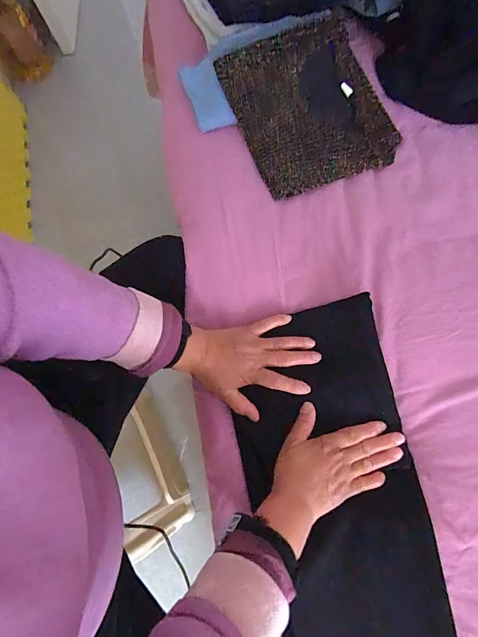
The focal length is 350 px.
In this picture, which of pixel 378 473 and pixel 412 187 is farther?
pixel 412 187

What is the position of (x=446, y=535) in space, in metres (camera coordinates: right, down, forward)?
(0.241, 0.252, 0.407)

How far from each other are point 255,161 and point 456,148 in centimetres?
31.7

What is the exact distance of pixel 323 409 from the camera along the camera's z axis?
0.483 metres

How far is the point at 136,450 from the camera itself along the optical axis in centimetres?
89.1

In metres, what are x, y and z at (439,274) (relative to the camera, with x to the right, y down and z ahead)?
(0.279, -0.061, 0.486)

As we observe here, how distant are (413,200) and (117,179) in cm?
128.1

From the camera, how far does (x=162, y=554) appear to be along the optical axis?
78.5 centimetres

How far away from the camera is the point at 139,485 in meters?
0.857

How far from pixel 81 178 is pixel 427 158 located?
1.385 m

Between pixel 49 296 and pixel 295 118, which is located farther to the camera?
pixel 295 118

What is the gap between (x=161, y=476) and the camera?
2.841 feet

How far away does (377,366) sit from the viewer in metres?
0.475

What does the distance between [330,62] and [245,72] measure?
13.2cm

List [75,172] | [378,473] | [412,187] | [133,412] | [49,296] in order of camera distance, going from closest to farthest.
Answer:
[49,296] < [378,473] < [412,187] < [133,412] < [75,172]

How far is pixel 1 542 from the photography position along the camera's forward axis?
20.0 cm

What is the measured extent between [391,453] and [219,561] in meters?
0.242

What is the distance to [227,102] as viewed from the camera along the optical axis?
0.539 metres

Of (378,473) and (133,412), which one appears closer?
(378,473)

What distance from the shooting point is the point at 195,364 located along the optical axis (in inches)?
17.42

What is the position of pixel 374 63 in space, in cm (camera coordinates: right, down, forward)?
(22.4, -42.1, 57.9)

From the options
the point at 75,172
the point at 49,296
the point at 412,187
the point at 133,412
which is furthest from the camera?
the point at 75,172

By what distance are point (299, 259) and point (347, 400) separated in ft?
0.681
